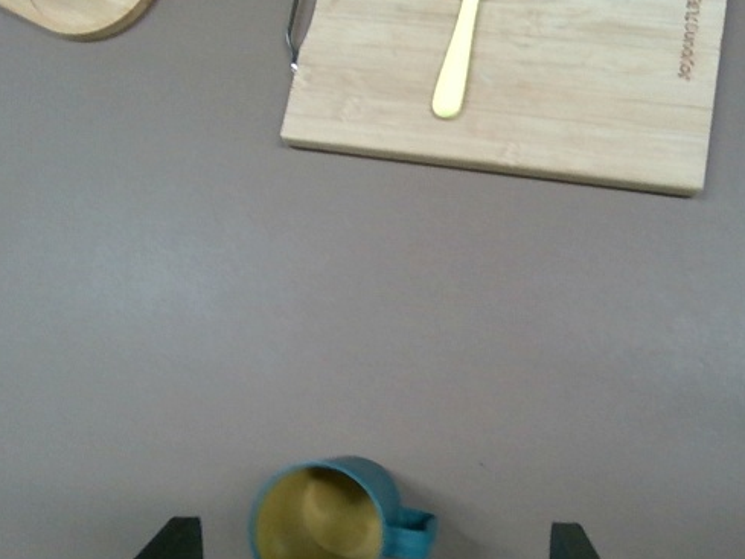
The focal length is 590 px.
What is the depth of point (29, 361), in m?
0.49
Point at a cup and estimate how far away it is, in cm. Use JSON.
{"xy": [329, 515], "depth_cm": 42.5}
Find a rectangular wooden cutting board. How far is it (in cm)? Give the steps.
Location: (590, 87)
Edges: (310, 28), (715, 78)
Size in pixels = sqrt((715 - 310)**2 + (78 - 28)**2) = 408 px
True size ~ 32.4 cm
Depth = focal length * true size / size in pixels = 590 * 32.4 / 408 = 46.9 cm
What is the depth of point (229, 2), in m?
0.52
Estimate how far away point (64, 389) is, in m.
0.49
